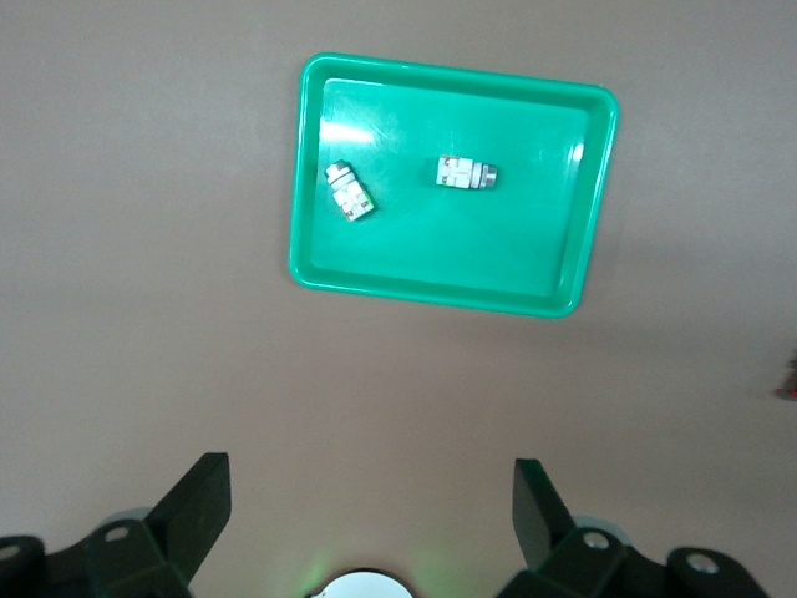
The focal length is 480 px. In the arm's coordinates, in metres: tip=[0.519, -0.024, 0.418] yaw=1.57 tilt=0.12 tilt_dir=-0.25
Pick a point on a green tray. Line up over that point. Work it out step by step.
Green tray: pixel (504, 248)
Spot straight below the gripper: (403, 287)
Offset right in the image: about 0.120 m
Offset up in the image: about 0.042 m
Image right, in the arm's axes = (cos(yaw), sin(yaw)) = (cos(1.57), sin(1.57)) = (0.001, 1.000)
Image up, in the arm's axes = (-sin(yaw), cos(yaw)) = (-1.000, 0.001)
Move = offset right * image right + offset up * image up = 0.120 * (0.001, 1.000) + 0.042 * (-1.000, 0.001) = (-0.042, 0.120) m
Target = tip + move = (0.519, -0.024) + (-0.042, 0.120) = (0.477, 0.096) m
Distance to move = sqrt((-0.042)^2 + 0.120^2) = 0.127 m
Lined up to begin with (within 0.02 m)? 0.127 >= 0.02, so no
